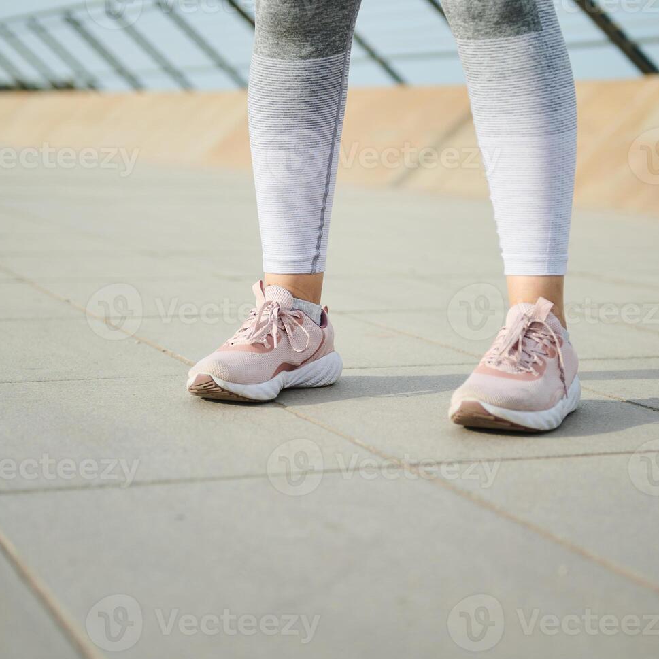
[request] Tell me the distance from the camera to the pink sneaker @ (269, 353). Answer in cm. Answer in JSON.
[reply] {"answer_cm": 182}
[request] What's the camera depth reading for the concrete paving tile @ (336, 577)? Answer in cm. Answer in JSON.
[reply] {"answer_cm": 127}
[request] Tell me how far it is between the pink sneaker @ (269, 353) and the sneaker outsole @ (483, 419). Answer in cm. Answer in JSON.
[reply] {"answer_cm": 29}
